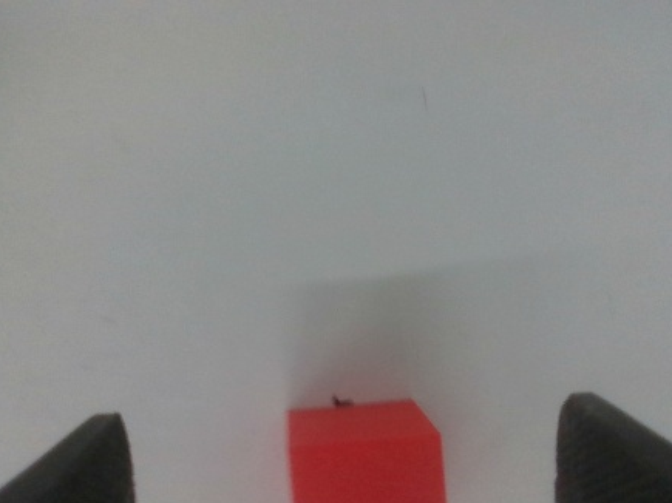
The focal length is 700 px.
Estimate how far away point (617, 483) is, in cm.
9.8
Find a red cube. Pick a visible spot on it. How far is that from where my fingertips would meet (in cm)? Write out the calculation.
Where the fingertips would meet: pixel (354, 459), depth: about 11.9 cm
Red cube: pixel (366, 460), depth: about 21.1 cm
Forward = object depth - fingertip depth = 21.1 - 11.9 = 9.2 cm
Right of the fingertips: about 0.7 cm
Down from the fingertips: about 2.4 cm
Total distance = sqrt(forward^2 + right^2 + down^2) = sqrt(9.2^2 + 0.7^2 + 2.4^2) = 9.5 cm
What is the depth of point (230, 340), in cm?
24.4
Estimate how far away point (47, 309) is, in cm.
23.7
